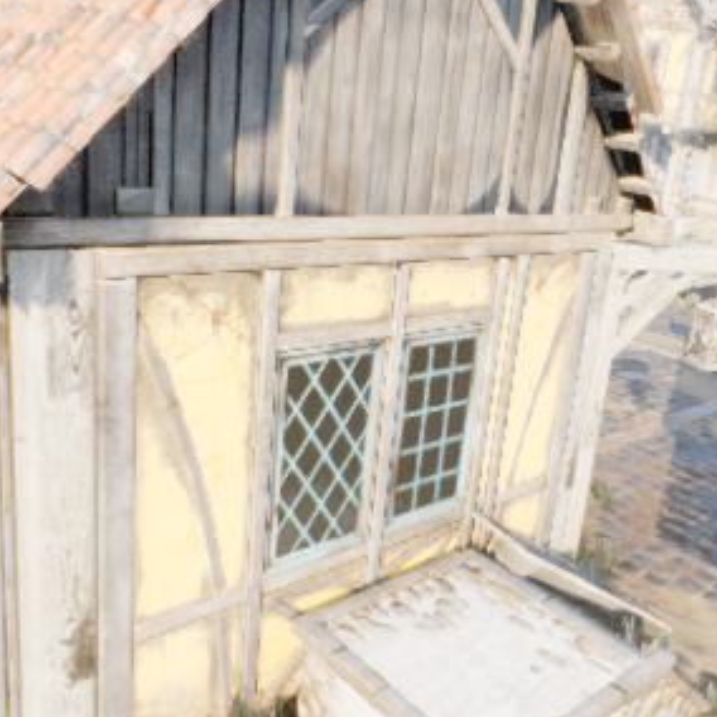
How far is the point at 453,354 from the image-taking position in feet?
16.9

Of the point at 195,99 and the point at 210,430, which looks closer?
the point at 195,99

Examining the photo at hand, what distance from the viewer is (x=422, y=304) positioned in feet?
15.9

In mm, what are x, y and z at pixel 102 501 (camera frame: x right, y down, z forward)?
(-1141, 645, 3925)

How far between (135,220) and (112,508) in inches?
52.9

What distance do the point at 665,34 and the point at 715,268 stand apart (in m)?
20.9

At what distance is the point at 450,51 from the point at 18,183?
245cm

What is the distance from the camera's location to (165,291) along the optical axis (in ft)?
12.6

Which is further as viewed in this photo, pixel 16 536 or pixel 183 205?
pixel 16 536

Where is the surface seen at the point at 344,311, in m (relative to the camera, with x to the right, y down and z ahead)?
(-0.05, -0.26, 4.50)

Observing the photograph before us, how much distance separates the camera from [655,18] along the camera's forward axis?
2387 centimetres

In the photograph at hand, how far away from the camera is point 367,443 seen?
193 inches

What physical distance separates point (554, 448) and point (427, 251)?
2253 mm

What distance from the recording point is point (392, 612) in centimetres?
502

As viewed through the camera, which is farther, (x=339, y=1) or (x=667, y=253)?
(x=667, y=253)

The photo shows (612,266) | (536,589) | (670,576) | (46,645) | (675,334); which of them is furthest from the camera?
(675,334)

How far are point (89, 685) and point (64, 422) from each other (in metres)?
1.42

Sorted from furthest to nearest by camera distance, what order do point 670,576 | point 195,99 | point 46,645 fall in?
point 670,576 > point 46,645 > point 195,99

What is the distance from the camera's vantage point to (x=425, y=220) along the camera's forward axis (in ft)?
15.2

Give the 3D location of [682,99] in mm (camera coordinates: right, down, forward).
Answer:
(10121, -8076, 23735)

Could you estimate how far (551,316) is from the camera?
18.6 feet

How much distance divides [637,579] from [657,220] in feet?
10.4

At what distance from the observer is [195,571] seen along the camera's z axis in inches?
174
